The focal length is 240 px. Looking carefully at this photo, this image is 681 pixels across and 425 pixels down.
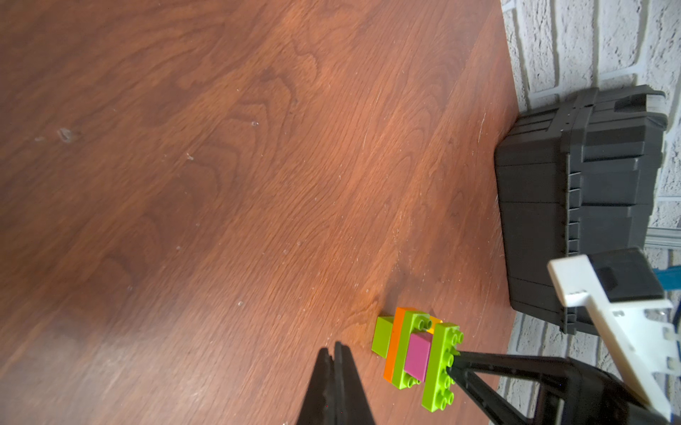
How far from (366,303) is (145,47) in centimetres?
23.0

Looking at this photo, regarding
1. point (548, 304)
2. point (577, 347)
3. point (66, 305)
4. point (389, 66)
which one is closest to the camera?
point (66, 305)

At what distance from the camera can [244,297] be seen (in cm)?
15.7

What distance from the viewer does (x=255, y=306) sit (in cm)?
16.2

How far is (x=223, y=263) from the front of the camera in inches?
5.77

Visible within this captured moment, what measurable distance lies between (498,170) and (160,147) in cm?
49.5

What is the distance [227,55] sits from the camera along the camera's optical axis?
140 mm

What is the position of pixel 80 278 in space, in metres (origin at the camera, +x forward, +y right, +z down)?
(0.108, -0.115, 0.025)

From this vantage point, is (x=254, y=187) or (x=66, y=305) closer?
(x=66, y=305)

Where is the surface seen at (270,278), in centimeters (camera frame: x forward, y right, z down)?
(16.7, -4.5, 3.9)

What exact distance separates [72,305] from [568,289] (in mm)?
302

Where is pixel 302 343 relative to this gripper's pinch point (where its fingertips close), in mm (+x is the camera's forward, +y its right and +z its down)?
(93, -26, 41)

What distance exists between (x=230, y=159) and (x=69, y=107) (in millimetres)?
67

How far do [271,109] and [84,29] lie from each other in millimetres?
87

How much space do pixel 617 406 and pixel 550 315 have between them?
455 mm

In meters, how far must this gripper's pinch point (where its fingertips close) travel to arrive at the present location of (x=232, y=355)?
0.094

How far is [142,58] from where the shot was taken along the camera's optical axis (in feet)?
0.381

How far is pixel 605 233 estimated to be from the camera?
37.0 centimetres

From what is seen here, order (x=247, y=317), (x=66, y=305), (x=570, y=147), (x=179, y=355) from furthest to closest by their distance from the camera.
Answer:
(x=570, y=147)
(x=247, y=317)
(x=179, y=355)
(x=66, y=305)

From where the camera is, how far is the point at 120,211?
0.115m

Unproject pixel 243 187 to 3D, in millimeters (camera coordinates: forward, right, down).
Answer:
(151, -58, -19)

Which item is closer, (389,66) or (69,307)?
(69,307)

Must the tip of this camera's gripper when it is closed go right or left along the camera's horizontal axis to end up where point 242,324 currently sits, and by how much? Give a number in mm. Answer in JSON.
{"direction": "left", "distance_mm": 61}

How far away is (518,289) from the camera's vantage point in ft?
1.744

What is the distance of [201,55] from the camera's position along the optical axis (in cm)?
13.2

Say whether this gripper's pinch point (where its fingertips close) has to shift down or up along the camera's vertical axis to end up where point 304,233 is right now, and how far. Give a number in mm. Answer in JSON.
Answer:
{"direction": "up", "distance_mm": 40}

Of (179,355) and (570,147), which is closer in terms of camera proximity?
(179,355)
